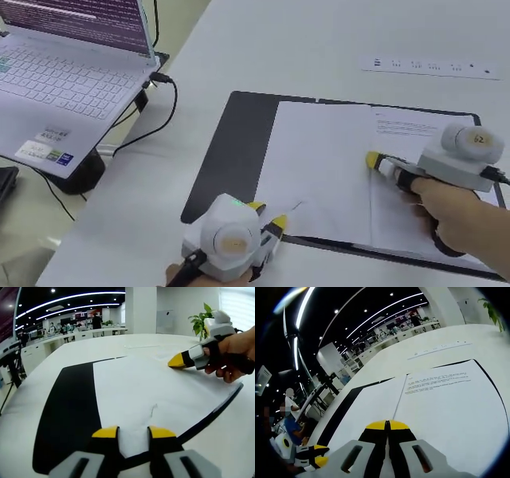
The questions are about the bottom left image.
Prompt: Can you estimate how far the small wrinkle at pixel (152,409) is from the spot at pixel (170,347)? Roughly is fine. Reply in plain English.
Response: About 18 inches.

Prompt: what depth is the small wrinkle at pixel (152,409) at
Roughly is fine. Reply in plain English.
Response: Somewhere near 6 inches.

Prompt: Okay, the spot at pixel (114,438) versus the spot at pixel (142,319): which one's closer to the camera? Reply in plain English.
Response: The spot at pixel (114,438) is in front.

Prompt: From where the camera sits, does the spot at pixel (161,295) lie nearer than the spot at pixel (78,302)? Yes or no?
Response: yes

Prompt: How far into the scene is the spot at pixel (170,347), counting from the camera? Roughly is fine. Reply in plain English.
Response: Approximately 20 inches.

Prompt: Could you estimate how far the spot at pixel (207,416) is from the camera? Roughly is fine. Reply in plain English.
Response: Around 5 inches.

